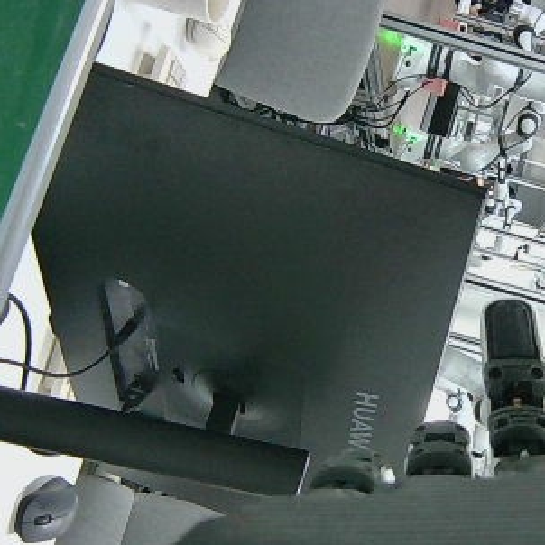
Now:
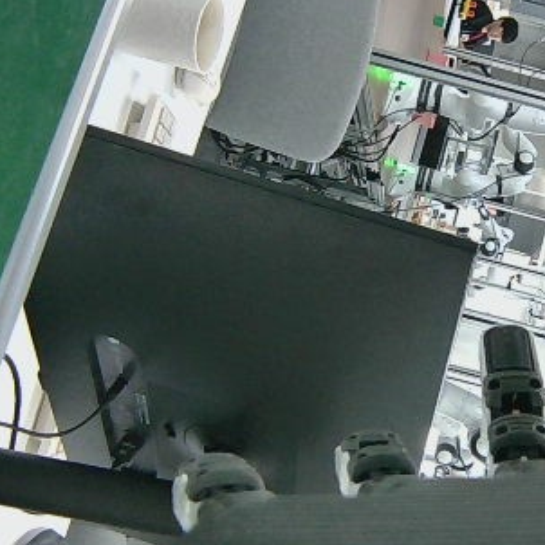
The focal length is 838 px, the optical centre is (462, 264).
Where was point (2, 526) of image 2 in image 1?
[14, 469]
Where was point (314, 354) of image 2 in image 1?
[323, 299]
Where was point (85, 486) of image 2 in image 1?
[95, 428]
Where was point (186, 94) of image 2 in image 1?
[197, 48]
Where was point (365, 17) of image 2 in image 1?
out of view
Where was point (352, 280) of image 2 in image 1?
[361, 224]
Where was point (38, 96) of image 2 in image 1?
out of view
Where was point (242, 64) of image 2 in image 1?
[253, 22]
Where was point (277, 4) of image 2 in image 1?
out of view
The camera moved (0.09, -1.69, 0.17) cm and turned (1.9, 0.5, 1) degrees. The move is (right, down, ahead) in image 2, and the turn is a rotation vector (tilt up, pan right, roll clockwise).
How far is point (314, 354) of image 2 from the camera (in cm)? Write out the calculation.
In image 1: (323, 299)
Lens distortion: small
Corrected for the turn = (323, 299) rotated by (-1.9, -0.5, -1) degrees = (316, 329)
Parallax in y = 329 - 354 = -25 px
Pixels from centre = 329 - 264 = 65 px
Depth = (focal length * move down - pixels from centre * move ahead) / parallax = (838 * (-1.69) - 65 * 0.17) / (-25) = (-1416.22 - 11.05) / (-25) = -1427.27 / (-25) = 57.1 cm
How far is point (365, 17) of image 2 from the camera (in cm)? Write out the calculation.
In image 1: out of view, so can't triangulate
Depth: about 158.4 cm
